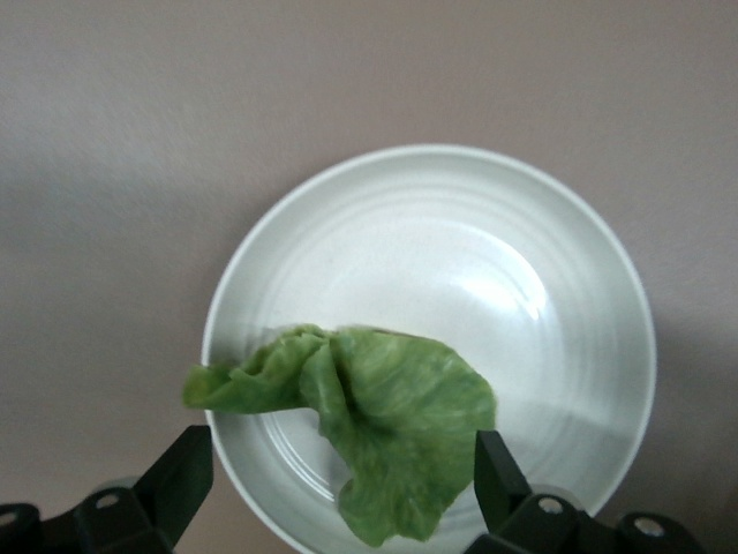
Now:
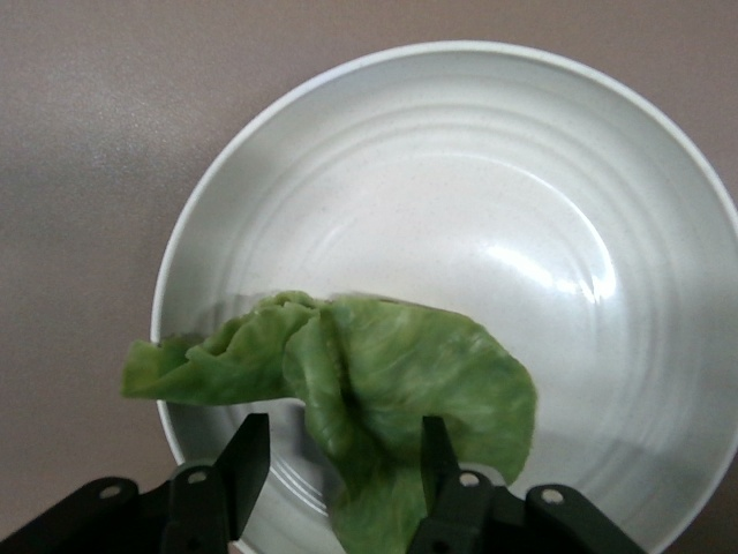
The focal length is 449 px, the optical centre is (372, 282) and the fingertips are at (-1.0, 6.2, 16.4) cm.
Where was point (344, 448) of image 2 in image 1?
[349, 446]
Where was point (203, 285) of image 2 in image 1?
[239, 321]
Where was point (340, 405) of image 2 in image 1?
[346, 412]
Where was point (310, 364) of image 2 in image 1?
[323, 381]
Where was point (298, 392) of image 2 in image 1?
[311, 403]
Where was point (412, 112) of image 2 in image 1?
[397, 190]
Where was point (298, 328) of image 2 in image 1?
[312, 353]
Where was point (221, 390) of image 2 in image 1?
[254, 402]
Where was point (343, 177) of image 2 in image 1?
[345, 237]
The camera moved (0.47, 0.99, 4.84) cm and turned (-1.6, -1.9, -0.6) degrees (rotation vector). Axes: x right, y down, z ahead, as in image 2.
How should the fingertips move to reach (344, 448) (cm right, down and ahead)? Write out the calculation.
Match in image 1: (349, 446)
Lens distortion: small
Without the rotation = (349, 446) rotated by (1.6, 1.9, 0.6) degrees = (362, 432)
Shift in x = 362 - 344 = 18 px
Pixels from centre = 362 - 372 = -10 px
Depth = (focal length * move right - pixels from centre * move ahead) / shift = (449 * 0.47 - (-10) * 4.84) / 18 = (211.03 - (-48.4)) / 18 = 259.43 / 18 = 14.4 cm
Right of the camera = (x - centre x) * depth / focal length = (344 - 372) * 14.4 / 449 = -0.9 cm
Down from the camera = (y - centre y) * depth / focal length = (448 - 282) * 14.4 / 449 = 5.3 cm
Offset = (right, down, depth) - fingertips = (-0.9, 5.3, 14.4) - (-1.0, 6.2, 16.4) = (0.1, -0.9, -2.0) cm
If I closed now, would that point be between the fingertips? maybe
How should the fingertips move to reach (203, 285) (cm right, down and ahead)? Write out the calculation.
Match in image 1: (239, 321)
Lens distortion: small
Without the rotation = (239, 321) rotated by (1.6, 1.9, 0.6) degrees = (255, 307)
Shift in x = 255 - 203 = 52 px
Pixels from centre = 255 - 372 = -117 px
Depth = (focal length * move right - pixels from centre * move ahead) / shift = (449 * 0.47 - (-117) * 4.84) / 52 = (211.03 - (-566.28)) / 52 = 777.31 / 52 = 14.9 cm
Right of the camera = (x - centre x) * depth / focal length = (203 - 372) * 14.9 / 449 = -5.6 cm
Down from the camera = (y - centre y) * depth / focal length = (285 - 282) * 14.9 / 449 = 0.1 cm
Offset = (right, down, depth) - fingertips = (-5.6, 0.1, 14.9) - (-1.0, 6.2, 16.4) = (-4.6, -6.1, -1.5) cm
If I closed now, would that point be between the fingertips? no
